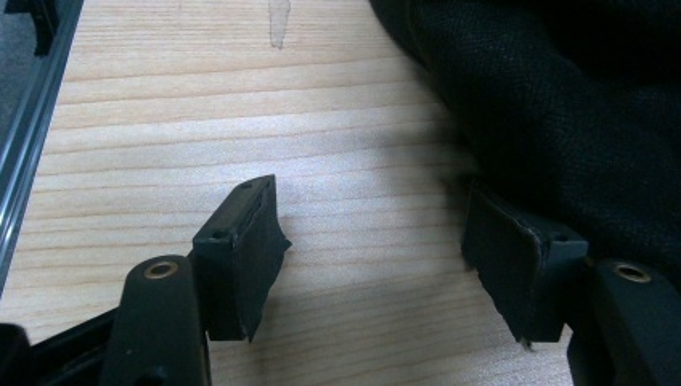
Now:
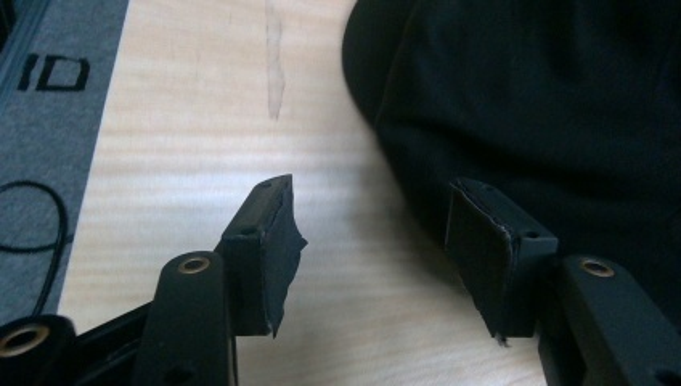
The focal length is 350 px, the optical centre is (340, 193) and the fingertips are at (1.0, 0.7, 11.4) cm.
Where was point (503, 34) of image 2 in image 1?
out of view
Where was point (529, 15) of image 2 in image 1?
out of view
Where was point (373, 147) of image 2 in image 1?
[409, 75]
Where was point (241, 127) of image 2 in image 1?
[235, 63]
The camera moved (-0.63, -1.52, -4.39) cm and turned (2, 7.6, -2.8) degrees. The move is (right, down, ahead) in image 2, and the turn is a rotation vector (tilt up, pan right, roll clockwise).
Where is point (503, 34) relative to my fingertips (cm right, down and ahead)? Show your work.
Match in image 1: out of view, so can't triangulate
Depth by eye: about 16.7 cm
Right of the camera = (x - centre x) * depth / focal length = (503 - 340) * 16.7 / 350 = 7.8 cm
Down from the camera = (y - centre y) * depth / focal length = (34 - 193) * 16.7 / 350 = -7.6 cm
Offset = (right, down, depth) - fingertips = (7.8, -7.6, 16.7) - (1.0, 0.7, 11.4) = (6.8, -8.3, 5.3) cm
Would the fingertips close on that exact spot? no
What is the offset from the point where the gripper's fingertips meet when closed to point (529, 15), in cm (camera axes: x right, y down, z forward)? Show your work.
Match in image 1: out of view, so can't triangulate
Depth by eye: about 16.8 cm
Right of the camera = (x - centre x) * depth / focal length = (529 - 340) * 16.8 / 350 = 9.1 cm
Down from the camera = (y - centre y) * depth / focal length = (15 - 193) * 16.8 / 350 = -8.5 cm
Offset = (right, down, depth) - fingertips = (9.1, -8.5, 16.8) - (1.0, 0.7, 11.4) = (8.1, -9.2, 5.4) cm
Would the fingertips close on that exact spot? no
